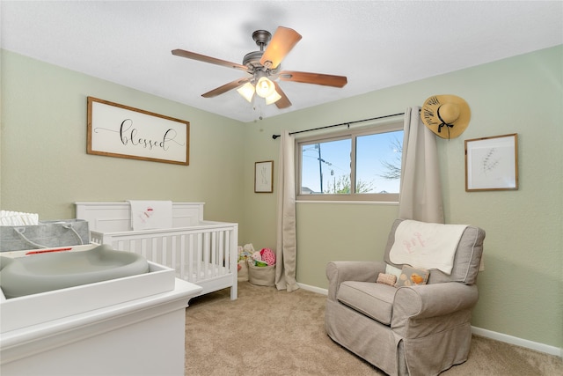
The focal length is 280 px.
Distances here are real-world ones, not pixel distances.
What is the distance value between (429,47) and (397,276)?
1.75 meters

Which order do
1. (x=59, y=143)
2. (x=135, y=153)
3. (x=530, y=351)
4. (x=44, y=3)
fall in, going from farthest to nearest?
1. (x=135, y=153)
2. (x=59, y=143)
3. (x=530, y=351)
4. (x=44, y=3)

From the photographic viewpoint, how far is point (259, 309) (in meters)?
2.69

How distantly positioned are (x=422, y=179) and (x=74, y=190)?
313 cm

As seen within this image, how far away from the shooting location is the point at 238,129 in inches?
159

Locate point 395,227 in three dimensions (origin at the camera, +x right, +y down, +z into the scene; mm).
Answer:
(989, 344, 2453)

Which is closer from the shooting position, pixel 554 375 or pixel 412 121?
pixel 554 375

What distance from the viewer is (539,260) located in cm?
207

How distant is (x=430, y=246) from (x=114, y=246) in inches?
93.0

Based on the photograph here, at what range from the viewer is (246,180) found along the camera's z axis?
4.09m

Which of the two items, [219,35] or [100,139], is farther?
[100,139]

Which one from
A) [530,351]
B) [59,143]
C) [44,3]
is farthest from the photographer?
[59,143]

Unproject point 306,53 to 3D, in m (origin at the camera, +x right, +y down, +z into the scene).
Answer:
(0.19, -1.03, 2.16)

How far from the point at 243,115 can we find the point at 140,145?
1.39 metres

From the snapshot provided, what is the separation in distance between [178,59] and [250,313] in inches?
90.2

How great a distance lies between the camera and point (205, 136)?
360 cm

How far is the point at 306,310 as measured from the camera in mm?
2703

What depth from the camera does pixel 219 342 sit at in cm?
207

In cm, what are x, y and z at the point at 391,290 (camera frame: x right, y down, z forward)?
(78, 73, 201)

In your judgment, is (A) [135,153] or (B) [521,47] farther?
(A) [135,153]

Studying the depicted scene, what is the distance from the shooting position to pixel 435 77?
2539 millimetres

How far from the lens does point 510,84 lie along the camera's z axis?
220 centimetres

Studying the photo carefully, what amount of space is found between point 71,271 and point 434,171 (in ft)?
8.37
